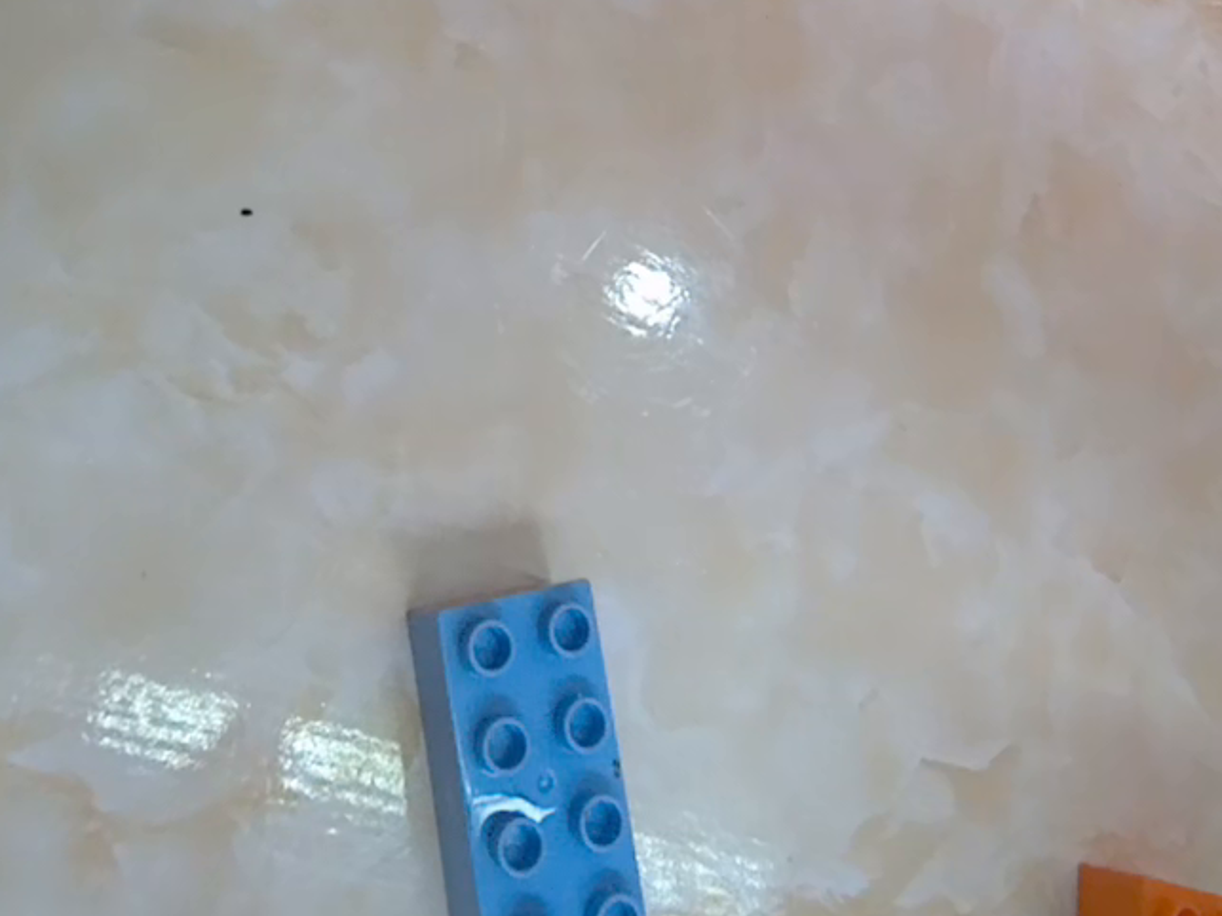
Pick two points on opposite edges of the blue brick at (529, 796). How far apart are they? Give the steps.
Physical size ≈ 3.5 cm
Edges: (437, 813), (624, 780)
Apparent size = √((624 - 437)² + (813 - 780)²) = 190 px
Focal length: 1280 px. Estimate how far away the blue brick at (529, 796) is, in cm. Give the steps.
Depth = focal length × physical size / apparent size = 1280 × 3.5 / 190 = 23.6 cm
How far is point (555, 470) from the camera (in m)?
0.27
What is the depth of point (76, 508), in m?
0.23
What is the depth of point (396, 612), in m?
0.25
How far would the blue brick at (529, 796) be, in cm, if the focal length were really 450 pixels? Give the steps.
Depth = focal length × physical size / apparent size = 450 × 3.5 / 190 = 8.3 cm
